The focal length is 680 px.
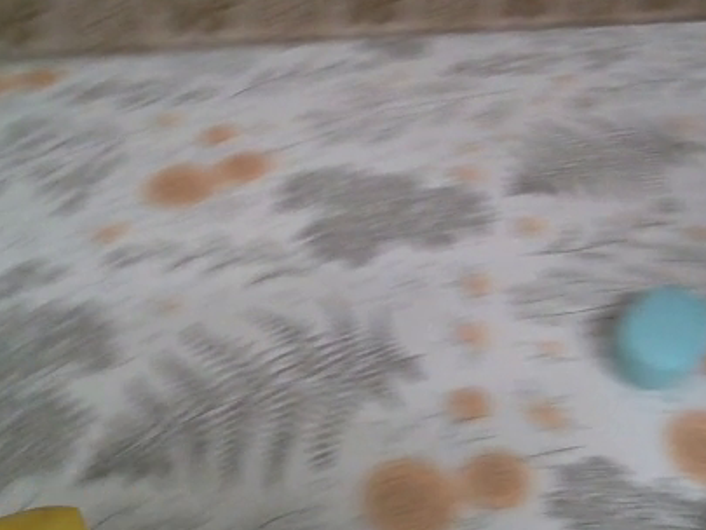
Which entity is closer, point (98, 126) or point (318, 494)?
point (318, 494)

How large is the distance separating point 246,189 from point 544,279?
188mm

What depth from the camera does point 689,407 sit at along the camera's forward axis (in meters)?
0.32

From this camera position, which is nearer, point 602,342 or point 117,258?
point 602,342

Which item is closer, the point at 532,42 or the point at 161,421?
the point at 161,421

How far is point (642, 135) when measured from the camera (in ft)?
1.57

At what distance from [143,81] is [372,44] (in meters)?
0.18

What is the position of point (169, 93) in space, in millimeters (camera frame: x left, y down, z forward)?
(127, -120, 492)

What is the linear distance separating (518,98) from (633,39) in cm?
15.9

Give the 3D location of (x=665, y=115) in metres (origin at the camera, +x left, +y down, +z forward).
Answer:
(-0.237, -0.113, 0.497)

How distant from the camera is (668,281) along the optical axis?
0.38m

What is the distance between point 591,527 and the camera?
0.28 meters

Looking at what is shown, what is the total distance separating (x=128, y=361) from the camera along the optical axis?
0.34 m

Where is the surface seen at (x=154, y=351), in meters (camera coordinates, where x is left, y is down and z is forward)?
(0.096, 0.042, 0.340)

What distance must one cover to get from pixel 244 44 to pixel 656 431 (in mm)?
417

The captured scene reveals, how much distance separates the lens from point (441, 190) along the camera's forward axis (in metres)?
0.43

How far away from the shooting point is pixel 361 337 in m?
0.35

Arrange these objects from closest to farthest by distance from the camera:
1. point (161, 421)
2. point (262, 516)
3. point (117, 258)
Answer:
point (262, 516), point (161, 421), point (117, 258)

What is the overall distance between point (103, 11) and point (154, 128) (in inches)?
5.58

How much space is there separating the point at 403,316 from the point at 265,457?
0.340 ft

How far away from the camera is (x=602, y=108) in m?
0.50

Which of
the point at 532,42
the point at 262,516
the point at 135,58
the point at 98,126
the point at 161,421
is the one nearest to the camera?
the point at 262,516

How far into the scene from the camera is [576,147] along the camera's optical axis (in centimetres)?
46.5
